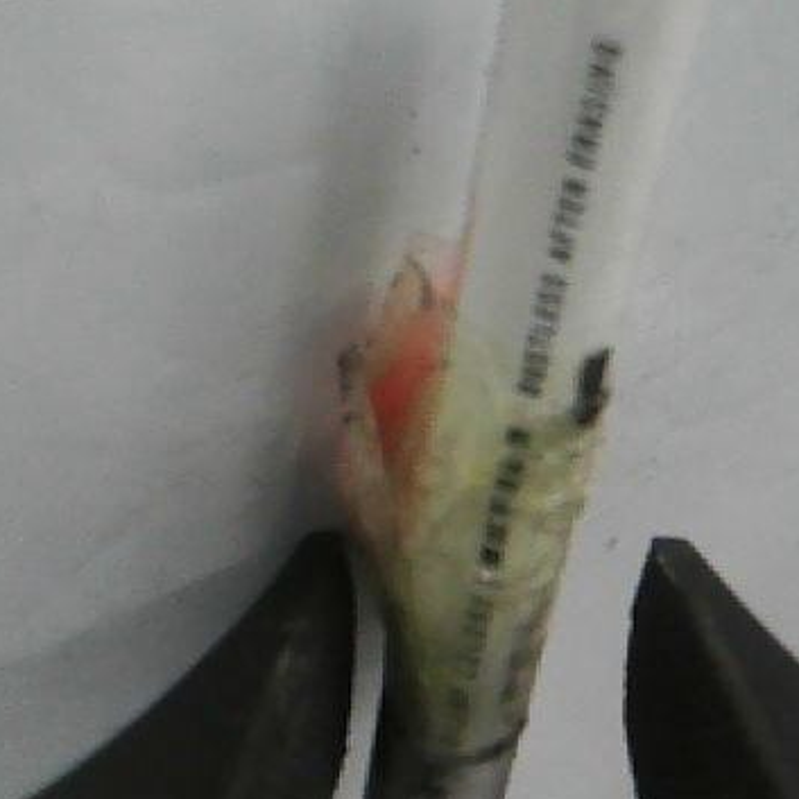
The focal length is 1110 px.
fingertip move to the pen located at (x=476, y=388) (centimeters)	0.1 left, 3.2 up and 1.3 back
